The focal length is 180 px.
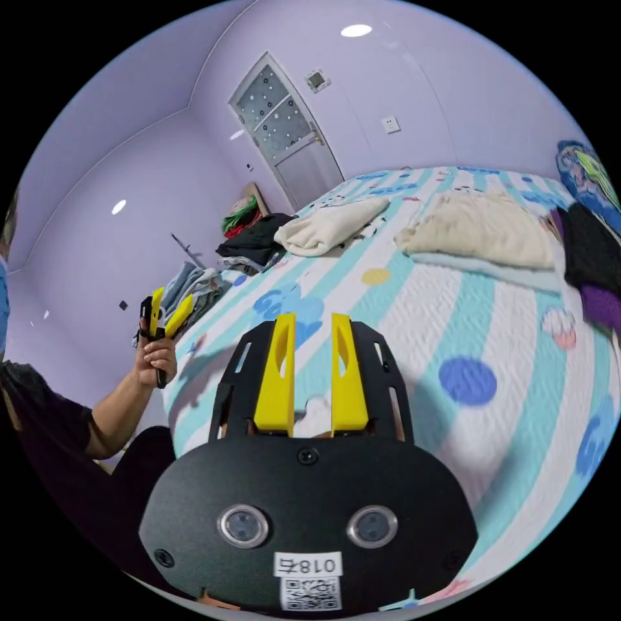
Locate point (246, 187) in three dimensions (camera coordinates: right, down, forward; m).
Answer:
(-0.871, -1.697, 1.963)

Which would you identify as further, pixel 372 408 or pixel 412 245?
pixel 412 245

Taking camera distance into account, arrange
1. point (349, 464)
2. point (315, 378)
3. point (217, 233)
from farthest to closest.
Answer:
point (217, 233) > point (315, 378) > point (349, 464)

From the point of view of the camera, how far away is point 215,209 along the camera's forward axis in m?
1.999

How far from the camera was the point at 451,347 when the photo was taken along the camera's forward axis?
0.183m

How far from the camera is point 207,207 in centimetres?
193.3

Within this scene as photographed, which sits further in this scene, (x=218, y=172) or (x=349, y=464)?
(x=218, y=172)

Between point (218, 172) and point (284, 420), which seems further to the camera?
point (218, 172)

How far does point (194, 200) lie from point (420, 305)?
8.996 ft

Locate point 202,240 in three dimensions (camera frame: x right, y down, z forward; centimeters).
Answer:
(-144.5, -101.1, 203.6)

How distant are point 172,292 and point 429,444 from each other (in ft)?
2.503

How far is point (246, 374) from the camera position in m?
0.077

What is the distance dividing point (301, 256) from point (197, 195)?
2394 mm

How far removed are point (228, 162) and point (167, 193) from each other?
90.1cm

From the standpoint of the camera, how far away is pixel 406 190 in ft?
1.879

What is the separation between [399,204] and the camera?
1.614 feet

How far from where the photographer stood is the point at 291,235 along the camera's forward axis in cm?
56.6

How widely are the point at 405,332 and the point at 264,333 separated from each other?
200 millimetres

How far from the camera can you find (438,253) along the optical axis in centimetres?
26.7

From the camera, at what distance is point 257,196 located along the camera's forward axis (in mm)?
1927

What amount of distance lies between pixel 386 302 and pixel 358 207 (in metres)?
0.390

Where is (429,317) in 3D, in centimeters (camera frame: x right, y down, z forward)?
(16.3, 0.0, 22.3)

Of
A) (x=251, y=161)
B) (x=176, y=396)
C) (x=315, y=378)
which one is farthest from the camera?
(x=251, y=161)
